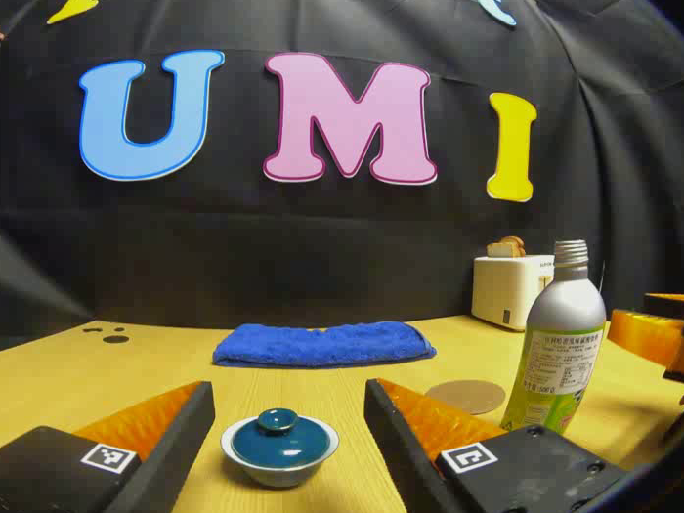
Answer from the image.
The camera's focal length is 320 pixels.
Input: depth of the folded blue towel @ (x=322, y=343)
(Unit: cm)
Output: 53.0 centimeters
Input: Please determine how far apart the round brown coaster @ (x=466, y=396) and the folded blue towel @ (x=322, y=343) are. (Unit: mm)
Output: 275 millimeters
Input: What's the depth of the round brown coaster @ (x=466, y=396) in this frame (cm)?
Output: 33.5 centimeters
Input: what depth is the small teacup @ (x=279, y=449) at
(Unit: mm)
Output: 162 millimeters
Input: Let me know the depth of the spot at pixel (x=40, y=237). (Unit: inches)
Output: 17.8 inches
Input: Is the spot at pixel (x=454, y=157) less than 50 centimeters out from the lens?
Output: No
